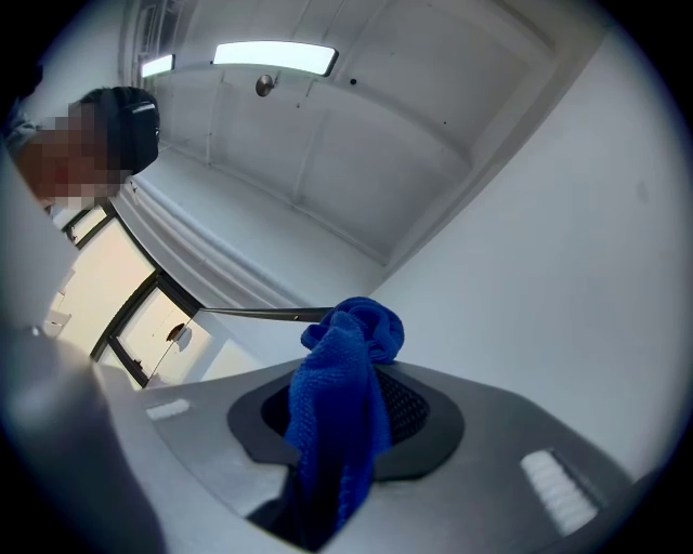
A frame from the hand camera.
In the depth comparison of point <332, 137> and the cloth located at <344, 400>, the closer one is the cloth located at <344, 400>.
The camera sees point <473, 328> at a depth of 0.36 meters.
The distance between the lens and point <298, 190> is 1.88 meters.
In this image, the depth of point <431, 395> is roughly 0.05 meters.
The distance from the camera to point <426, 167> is 1.29 meters.
